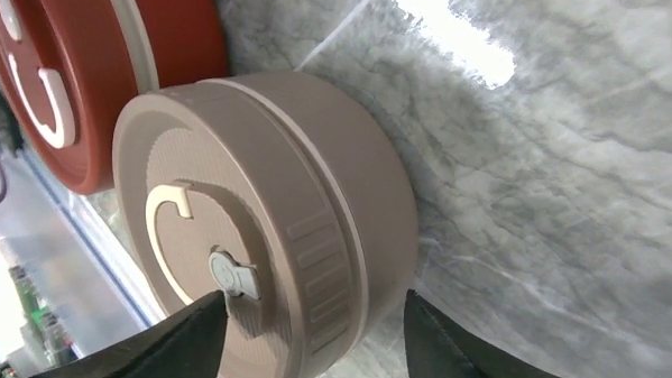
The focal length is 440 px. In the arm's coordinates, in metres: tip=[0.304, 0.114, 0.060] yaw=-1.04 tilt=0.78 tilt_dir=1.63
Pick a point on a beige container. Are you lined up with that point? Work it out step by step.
Beige container: at (266, 192)
Spot straight below the gripper: (312, 303)
Error right in the picture ≈ -0.005 m
Error up in the picture ≈ 0.043 m
Picture right, in the arm's axes = (cos(yaw), sin(yaw)) = (cos(-1.04), sin(-1.04)) = (0.506, -0.862)
Picture up, in the arm's axes = (-sin(yaw), cos(yaw)) = (0.862, 0.506)
Move = error right * picture right + error up * picture up = -0.005 * (0.506, -0.862) + 0.043 * (0.862, 0.506) = (0.035, 0.026) m
Goal = tip + move = (0.304, 0.114) + (0.035, 0.026) = (0.339, 0.140) m
Distance to move = sqrt(0.035^2 + 0.026^2) = 0.044 m
Lined up (within 0.02 m)? 0.044 >= 0.02, so no
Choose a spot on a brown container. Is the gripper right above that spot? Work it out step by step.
Brown container: at (76, 48)
Spot straight below the gripper: (312, 303)
Error right in the picture ≈ -0.089 m
Error up in the picture ≈ 0.074 m
Picture right, in the arm's axes = (cos(yaw), sin(yaw)) = (cos(-1.04), sin(-1.04)) = (0.506, -0.862)
Picture up, in the arm's axes = (-sin(yaw), cos(yaw)) = (0.862, 0.506)
Move = error right * picture right + error up * picture up = -0.089 * (0.506, -0.862) + 0.074 * (0.862, 0.506) = (0.019, 0.114) m
Goal = tip + move = (0.304, 0.114) + (0.019, 0.114) = (0.323, 0.228) m
Distance to move = sqrt(0.019^2 + 0.114^2) = 0.116 m
Lined up (within 0.02 m)? 0.116 >= 0.02, so no
